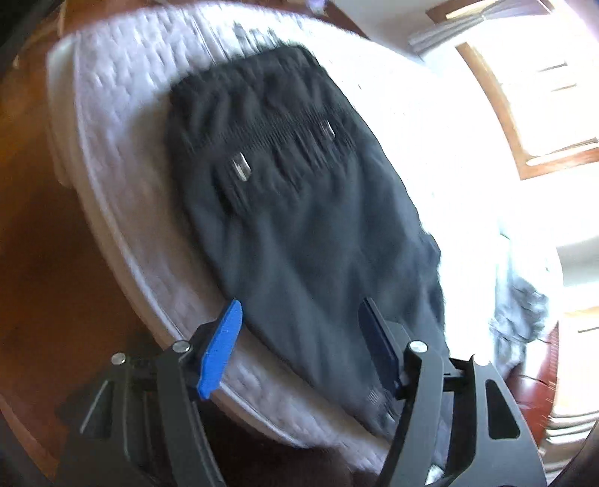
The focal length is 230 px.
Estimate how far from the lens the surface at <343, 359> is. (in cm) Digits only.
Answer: 18.1
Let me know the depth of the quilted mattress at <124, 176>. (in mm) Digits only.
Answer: 133
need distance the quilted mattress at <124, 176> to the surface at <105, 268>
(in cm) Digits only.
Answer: 7.1
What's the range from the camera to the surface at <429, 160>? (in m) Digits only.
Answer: 0.541
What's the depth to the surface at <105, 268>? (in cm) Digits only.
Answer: 12.4
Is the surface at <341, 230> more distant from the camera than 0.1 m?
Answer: Yes.
